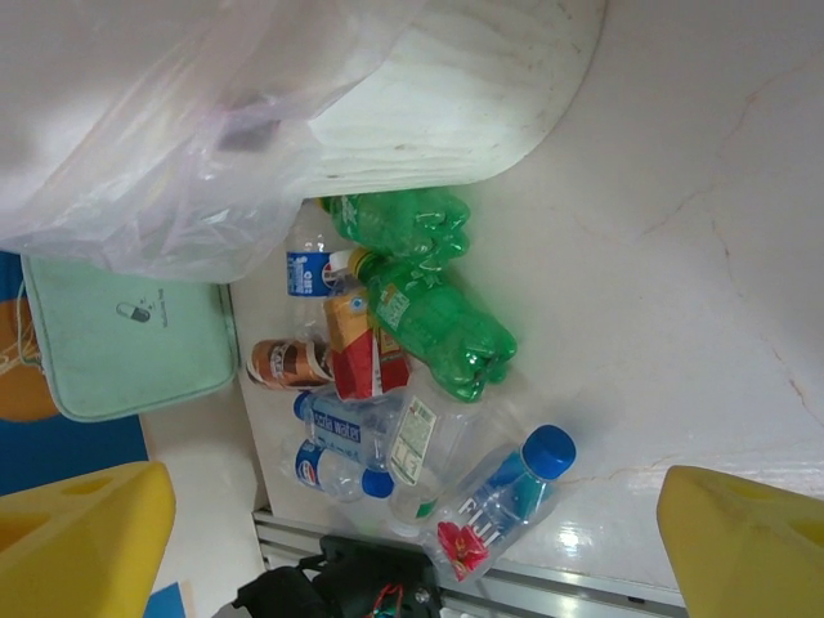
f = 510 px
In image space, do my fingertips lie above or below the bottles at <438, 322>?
below
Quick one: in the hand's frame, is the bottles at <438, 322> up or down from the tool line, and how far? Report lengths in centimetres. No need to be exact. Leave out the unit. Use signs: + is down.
10
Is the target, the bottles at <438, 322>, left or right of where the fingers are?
right
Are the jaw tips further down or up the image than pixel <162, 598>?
up
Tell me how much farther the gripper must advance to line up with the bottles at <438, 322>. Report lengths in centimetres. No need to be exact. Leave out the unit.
25
